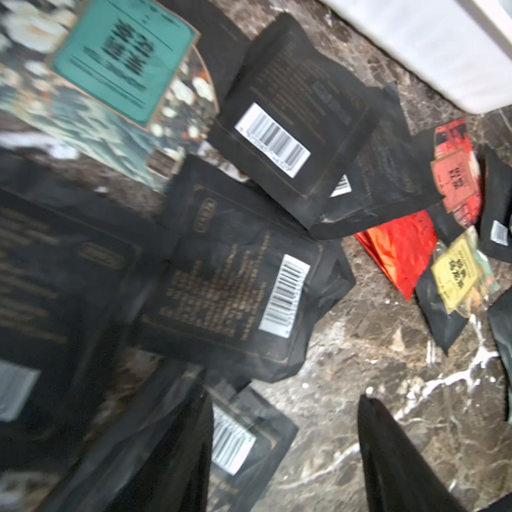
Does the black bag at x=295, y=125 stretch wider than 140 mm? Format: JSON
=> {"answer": false}
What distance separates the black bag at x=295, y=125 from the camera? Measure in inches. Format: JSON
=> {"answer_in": 6}
